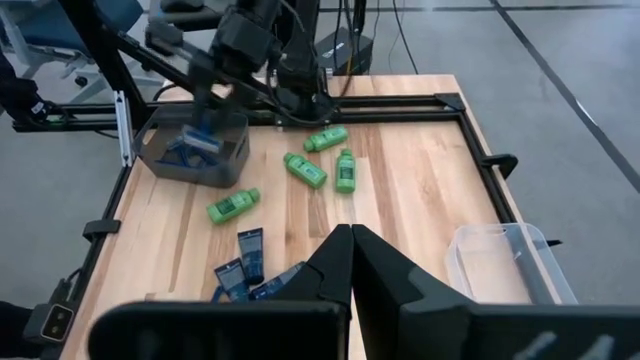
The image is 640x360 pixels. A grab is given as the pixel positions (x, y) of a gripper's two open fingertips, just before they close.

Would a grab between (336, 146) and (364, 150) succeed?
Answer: No

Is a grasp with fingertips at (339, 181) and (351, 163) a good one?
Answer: No

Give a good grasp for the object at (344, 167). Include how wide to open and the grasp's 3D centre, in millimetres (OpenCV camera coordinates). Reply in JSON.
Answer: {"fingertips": [[332, 171], [358, 172]], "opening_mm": 54, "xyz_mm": [51, -18, 669]}

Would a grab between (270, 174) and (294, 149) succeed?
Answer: No

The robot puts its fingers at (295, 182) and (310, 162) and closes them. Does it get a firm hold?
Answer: Yes

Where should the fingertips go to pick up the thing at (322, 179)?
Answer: [[291, 185], [314, 159]]

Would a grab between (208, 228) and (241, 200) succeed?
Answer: No

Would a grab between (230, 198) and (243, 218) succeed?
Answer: Yes

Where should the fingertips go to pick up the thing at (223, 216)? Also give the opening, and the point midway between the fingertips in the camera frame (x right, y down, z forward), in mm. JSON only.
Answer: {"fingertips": [[218, 198], [232, 231]], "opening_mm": 79, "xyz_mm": [-176, 62, 603]}

